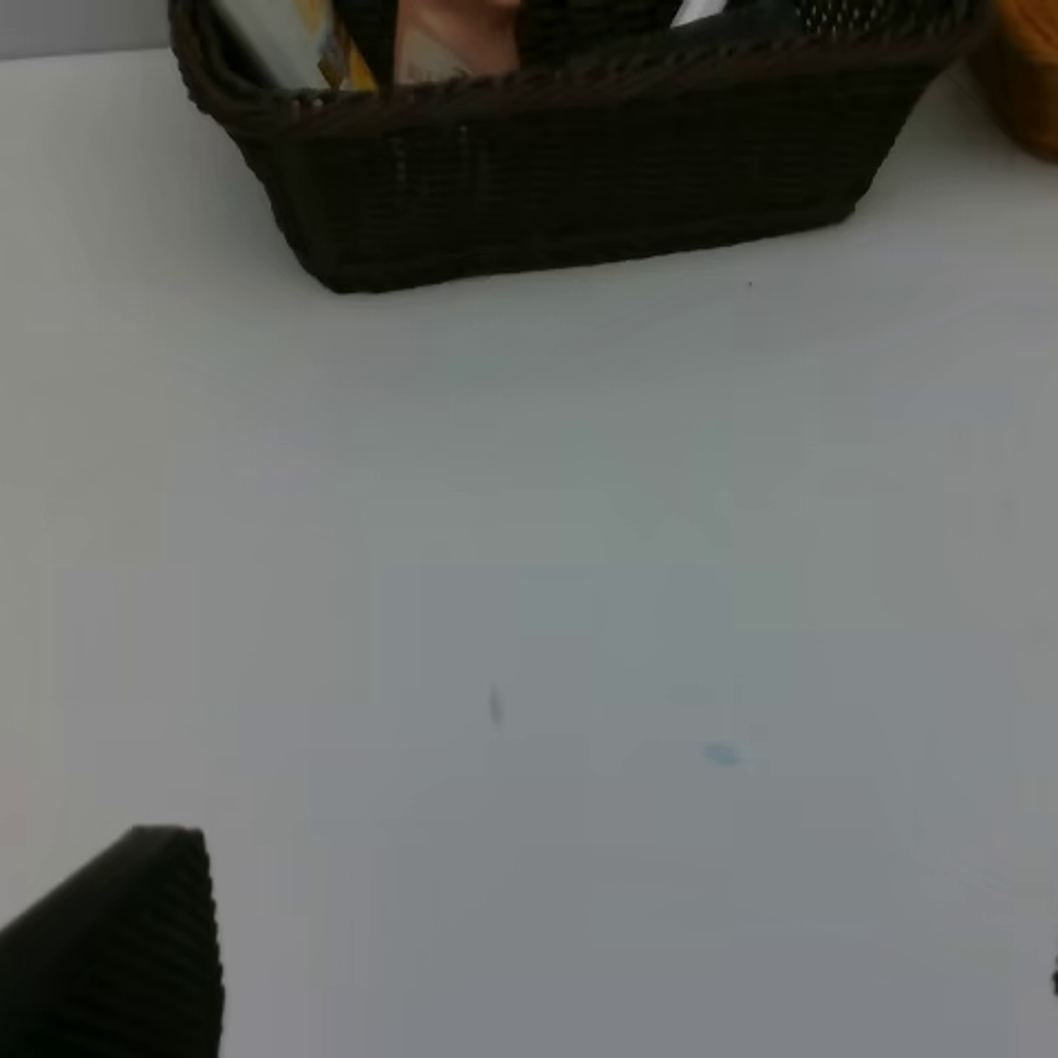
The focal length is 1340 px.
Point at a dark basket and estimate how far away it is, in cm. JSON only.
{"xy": [587, 159], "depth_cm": 39.3}
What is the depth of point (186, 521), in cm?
36.8
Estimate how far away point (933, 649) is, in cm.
35.3
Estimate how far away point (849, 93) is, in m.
0.395
